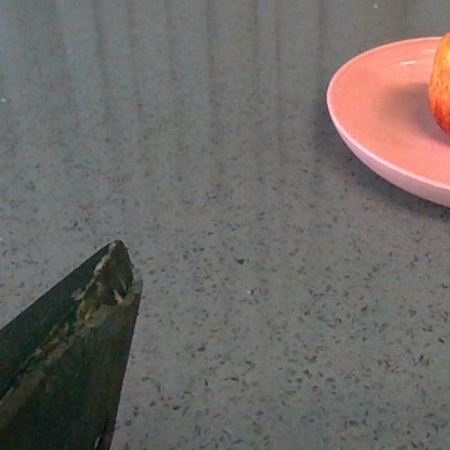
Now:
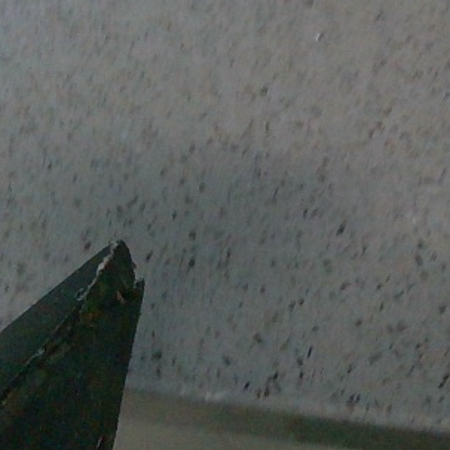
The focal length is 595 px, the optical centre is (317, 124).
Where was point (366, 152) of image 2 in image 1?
[296, 400]
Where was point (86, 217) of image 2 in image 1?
out of view
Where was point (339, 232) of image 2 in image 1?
out of view
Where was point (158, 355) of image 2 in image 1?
out of view
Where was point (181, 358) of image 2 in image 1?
out of view
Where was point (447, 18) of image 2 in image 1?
[359, 268]
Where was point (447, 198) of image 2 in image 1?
[371, 438]
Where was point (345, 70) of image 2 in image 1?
[274, 323]
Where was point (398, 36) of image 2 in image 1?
[319, 287]
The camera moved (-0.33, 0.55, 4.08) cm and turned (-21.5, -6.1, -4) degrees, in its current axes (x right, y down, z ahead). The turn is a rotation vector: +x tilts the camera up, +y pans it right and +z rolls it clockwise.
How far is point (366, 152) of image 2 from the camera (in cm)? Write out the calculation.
Same point in image 1: (296, 400)
Lens distortion: small
With the camera's turn undone = (296, 400) rotated by (21.5, 6.1, 4) degrees = (349, 159)
Disparity in x = 349 - 366 = -17 px
Pixels from centre = 349 - 317 = 32 px
Depth = (focal length * move right - pixels from centre * move ahead) / disparity = (595 * (-0.33) - 32 * 4.08) / (-17) = (-196.35 - 130.56) / (-17) = -326.91 / (-17) = 19.2 cm
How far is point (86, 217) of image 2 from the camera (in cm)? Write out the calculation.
Same point in image 1: out of view, so can't triangulate
Depth: about 17.6 cm
